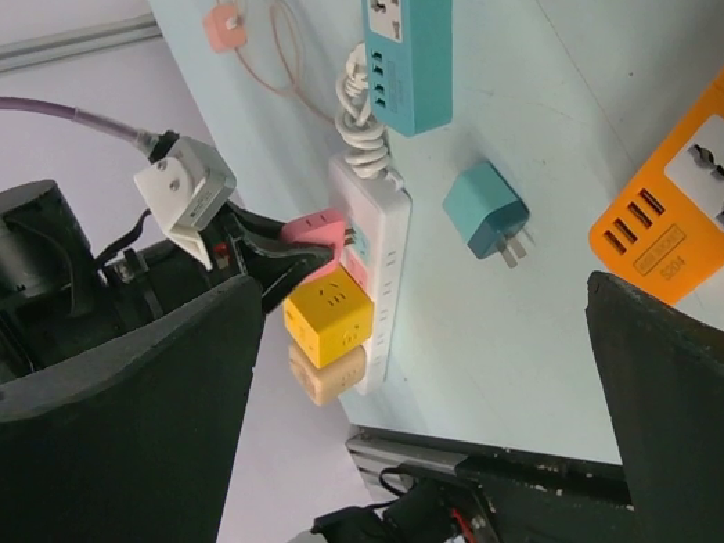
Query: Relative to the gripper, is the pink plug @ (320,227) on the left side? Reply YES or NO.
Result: YES.
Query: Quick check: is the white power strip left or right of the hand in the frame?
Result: Left.
